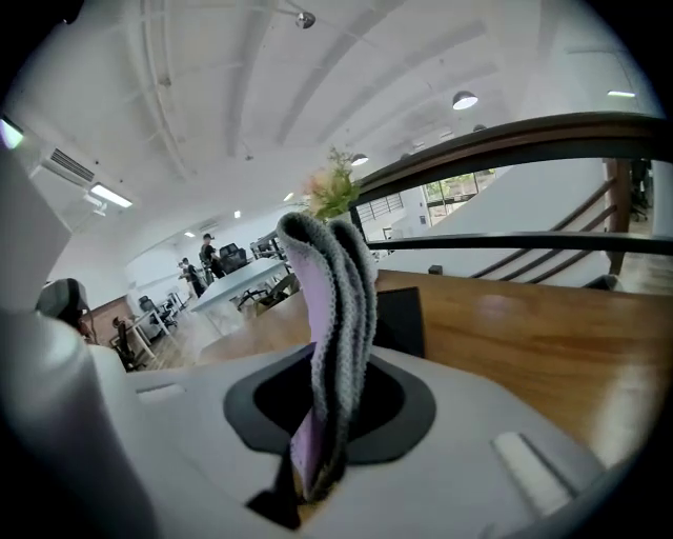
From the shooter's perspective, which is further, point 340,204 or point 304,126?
point 304,126

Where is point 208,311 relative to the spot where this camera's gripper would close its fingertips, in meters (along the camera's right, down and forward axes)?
(-1.052, 0.317, 1.019)

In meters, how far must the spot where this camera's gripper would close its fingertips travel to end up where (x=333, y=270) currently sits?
0.06

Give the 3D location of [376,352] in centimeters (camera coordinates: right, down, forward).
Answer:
(2.5, 4.9, 8.5)

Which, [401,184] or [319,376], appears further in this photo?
[401,184]

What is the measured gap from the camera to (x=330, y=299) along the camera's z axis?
8.1cm

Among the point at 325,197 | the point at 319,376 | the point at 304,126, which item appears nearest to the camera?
the point at 319,376

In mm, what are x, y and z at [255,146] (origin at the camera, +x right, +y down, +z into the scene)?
(-2360, -3601, 3824)

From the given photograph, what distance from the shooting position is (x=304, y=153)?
15.467ft

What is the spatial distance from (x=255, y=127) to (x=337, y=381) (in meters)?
5.16

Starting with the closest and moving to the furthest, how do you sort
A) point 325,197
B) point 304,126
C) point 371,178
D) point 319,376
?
1. point 319,376
2. point 325,197
3. point 371,178
4. point 304,126

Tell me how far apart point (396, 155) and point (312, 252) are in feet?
22.45

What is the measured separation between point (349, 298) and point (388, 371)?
4.1 centimetres

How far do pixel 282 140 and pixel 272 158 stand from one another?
0.65 meters

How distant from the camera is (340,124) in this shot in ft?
13.26

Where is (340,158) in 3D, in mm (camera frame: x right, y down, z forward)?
(12, -221, 288)

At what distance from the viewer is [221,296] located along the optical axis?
1144 millimetres

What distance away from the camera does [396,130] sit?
13.788 ft

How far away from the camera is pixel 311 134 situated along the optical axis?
167.38 inches

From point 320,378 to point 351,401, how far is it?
0.066 ft

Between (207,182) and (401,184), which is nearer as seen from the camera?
(401,184)

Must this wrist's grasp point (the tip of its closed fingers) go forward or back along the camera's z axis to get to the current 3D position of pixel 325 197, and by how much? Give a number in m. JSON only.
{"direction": "forward", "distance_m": 0.216}

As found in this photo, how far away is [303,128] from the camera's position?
389.9 centimetres

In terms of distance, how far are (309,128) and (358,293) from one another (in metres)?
5.81

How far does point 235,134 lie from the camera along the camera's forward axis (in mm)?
2958

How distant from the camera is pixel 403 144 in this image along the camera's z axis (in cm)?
466.0

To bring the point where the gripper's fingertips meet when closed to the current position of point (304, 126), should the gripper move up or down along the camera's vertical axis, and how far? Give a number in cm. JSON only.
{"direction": "up", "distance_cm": 423.0}
